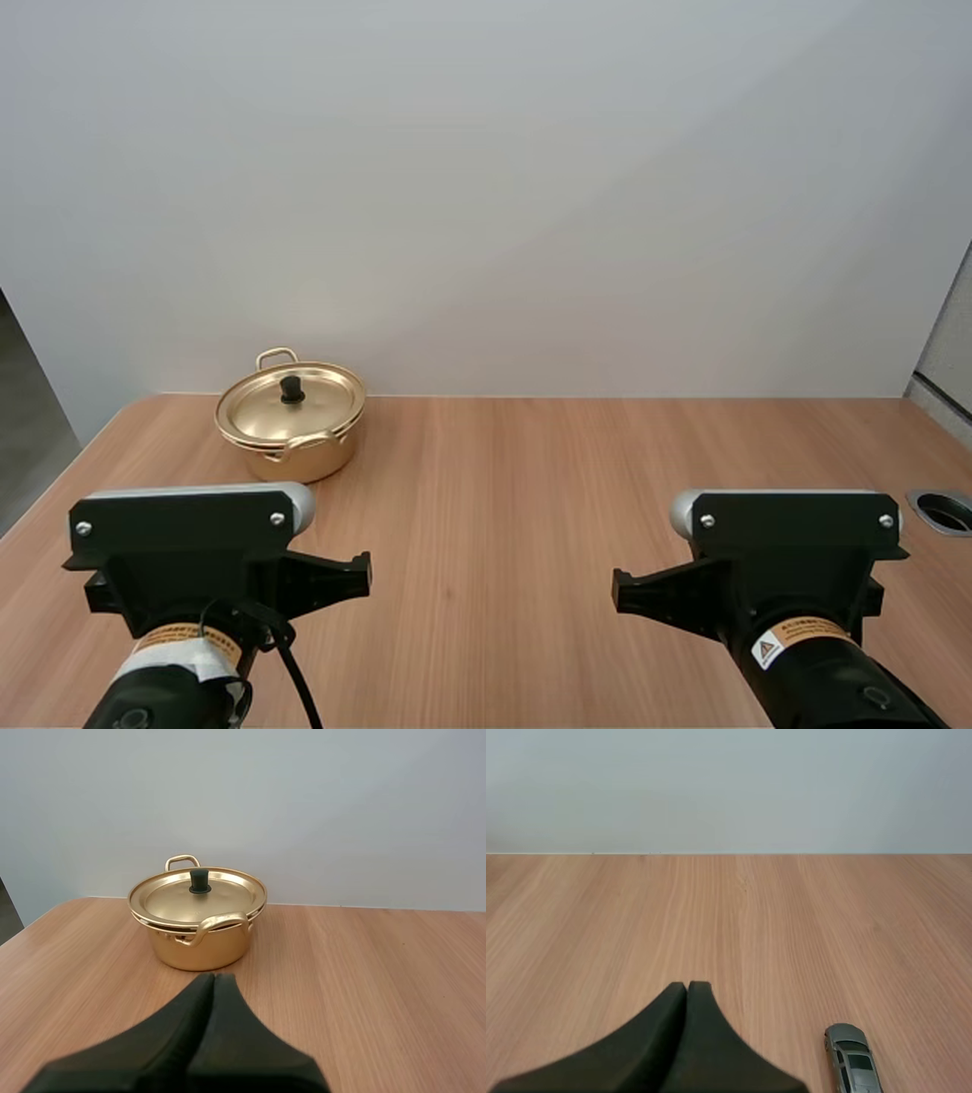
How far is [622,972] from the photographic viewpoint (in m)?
0.301

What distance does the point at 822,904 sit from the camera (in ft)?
1.277

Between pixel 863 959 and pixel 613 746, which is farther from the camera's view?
pixel 613 746

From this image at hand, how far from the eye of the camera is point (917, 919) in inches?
14.54

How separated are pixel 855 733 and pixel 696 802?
0.207 metres

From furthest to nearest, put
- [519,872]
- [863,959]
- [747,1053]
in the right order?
[519,872] > [863,959] > [747,1053]

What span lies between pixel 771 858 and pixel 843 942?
183mm

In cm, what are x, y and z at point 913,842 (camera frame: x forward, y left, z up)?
(48.4, -26.3, 9.9)

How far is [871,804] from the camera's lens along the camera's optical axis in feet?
1.471

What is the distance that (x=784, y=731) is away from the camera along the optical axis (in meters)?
0.392

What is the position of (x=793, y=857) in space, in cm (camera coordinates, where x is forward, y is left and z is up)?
(48.5, -9.2, 7.7)

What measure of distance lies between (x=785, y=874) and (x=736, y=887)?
0.073 meters

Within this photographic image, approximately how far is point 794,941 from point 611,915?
195 millimetres

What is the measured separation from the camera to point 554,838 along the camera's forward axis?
0.471 meters

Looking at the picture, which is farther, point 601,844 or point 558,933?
point 601,844

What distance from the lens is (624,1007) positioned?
271mm

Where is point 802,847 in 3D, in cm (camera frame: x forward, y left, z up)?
(48.6, -10.4, 9.1)

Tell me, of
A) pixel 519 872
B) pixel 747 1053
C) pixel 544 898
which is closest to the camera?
pixel 747 1053

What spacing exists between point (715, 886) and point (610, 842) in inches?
6.84

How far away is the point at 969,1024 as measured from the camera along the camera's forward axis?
26.3cm

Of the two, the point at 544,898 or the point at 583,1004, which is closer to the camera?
the point at 583,1004

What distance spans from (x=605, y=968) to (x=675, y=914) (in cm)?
9.7

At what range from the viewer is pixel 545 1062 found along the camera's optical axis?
23.2cm
